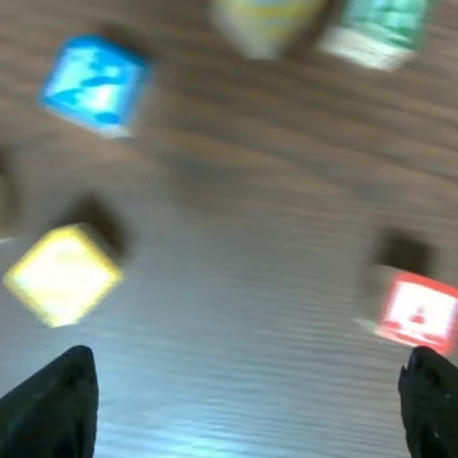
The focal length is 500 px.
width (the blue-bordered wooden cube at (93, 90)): 1.4 inches
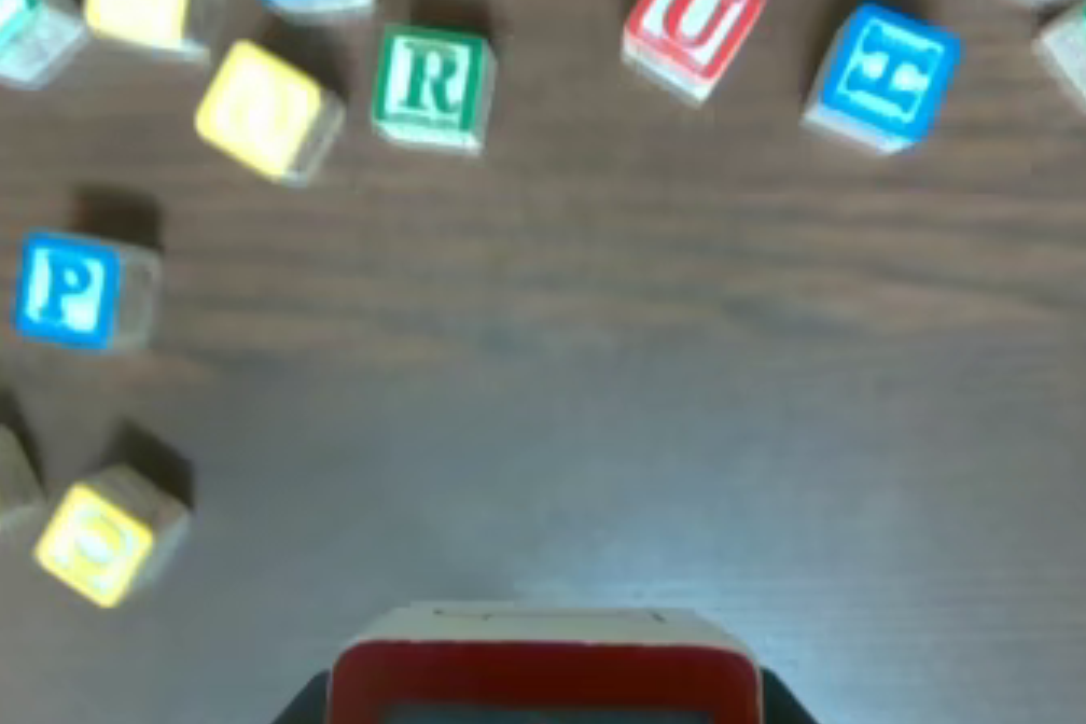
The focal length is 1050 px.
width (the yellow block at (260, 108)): 1.3 inches
